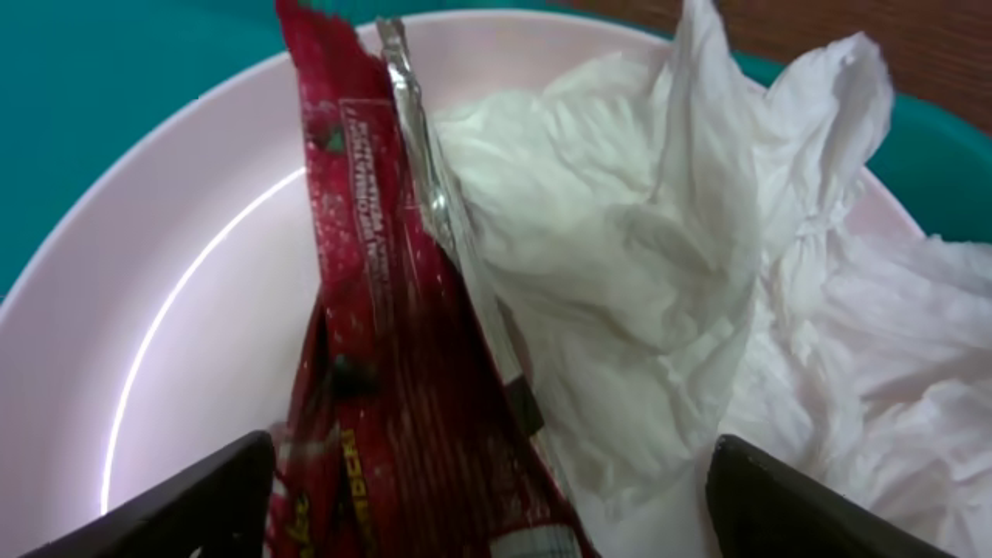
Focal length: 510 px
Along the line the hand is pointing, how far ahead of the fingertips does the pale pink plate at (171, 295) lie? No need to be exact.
0.02 m.
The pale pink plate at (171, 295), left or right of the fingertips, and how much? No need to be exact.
0.07 m left.
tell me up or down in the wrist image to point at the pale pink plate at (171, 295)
Up.
